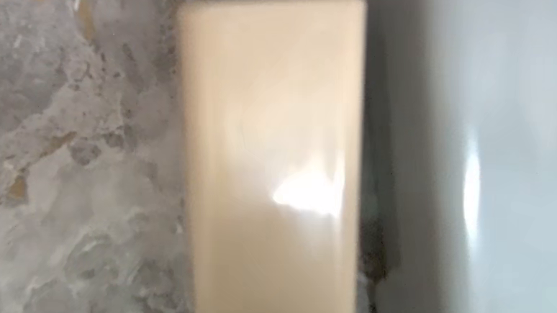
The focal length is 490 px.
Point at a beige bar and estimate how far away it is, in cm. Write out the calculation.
Position in the image: (275, 211)
Edges: (193, 273), (355, 273)
Span in pixels = 355 − 193 = 162 px
True span ≈ 2.4 cm
Distance = focal length × true span ÷ span in pixels = 490 × 2.4 ÷ 162 = 7.3 cm
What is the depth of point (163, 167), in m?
0.10
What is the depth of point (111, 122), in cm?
10.1
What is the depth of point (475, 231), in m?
0.07
